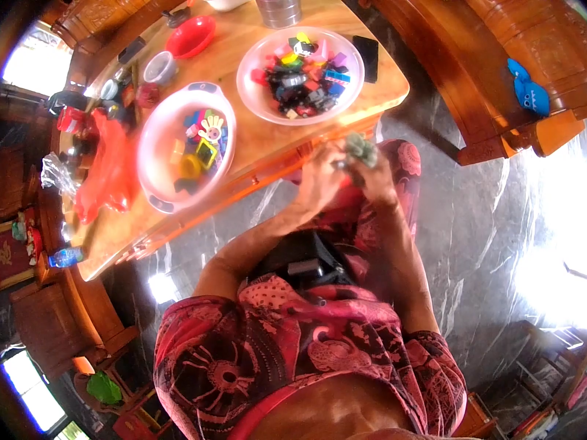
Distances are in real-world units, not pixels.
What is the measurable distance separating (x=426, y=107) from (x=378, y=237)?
3.360 ft

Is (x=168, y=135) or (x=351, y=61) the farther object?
(x=168, y=135)

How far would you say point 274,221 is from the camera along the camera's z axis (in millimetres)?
380

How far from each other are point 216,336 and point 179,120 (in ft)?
1.747

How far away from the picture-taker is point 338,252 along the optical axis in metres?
0.397

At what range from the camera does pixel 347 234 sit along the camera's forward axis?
470 millimetres

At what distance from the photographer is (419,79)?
94.6 centimetres

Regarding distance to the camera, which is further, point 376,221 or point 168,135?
point 168,135

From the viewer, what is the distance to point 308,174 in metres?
0.355

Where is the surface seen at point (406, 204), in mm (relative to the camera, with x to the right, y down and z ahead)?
(222, -31, 406)

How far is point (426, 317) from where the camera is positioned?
0.323m

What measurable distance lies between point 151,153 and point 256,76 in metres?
0.329

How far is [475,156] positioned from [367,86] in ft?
2.655

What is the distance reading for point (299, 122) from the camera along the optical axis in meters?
0.433

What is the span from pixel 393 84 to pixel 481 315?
61.55 inches

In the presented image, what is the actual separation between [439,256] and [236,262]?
1128 millimetres

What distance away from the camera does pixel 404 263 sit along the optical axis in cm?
37.6

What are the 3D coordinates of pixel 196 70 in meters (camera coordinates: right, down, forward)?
(-0.324, -0.472, 0.557)

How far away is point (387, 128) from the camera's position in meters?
1.027

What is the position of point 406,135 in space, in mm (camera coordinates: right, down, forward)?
(576, -444, 1011)
